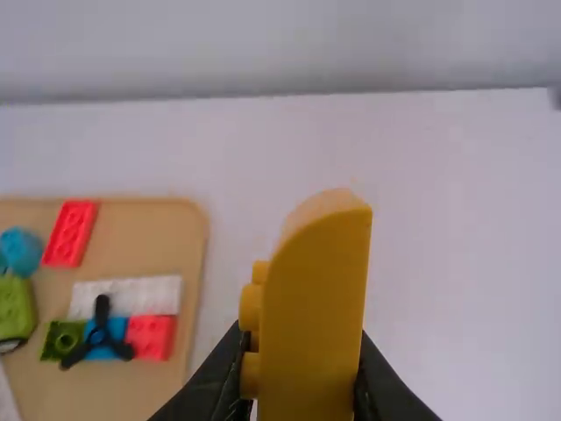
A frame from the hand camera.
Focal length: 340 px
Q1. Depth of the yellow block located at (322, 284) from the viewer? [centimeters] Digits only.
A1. 6.1

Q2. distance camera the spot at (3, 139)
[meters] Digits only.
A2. 0.380

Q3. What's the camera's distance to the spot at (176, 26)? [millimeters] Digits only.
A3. 335

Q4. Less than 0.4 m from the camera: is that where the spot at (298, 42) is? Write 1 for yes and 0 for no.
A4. 1

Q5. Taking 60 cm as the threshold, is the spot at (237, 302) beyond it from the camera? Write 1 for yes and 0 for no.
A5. 0

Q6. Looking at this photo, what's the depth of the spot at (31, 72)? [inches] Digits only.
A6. 16.0

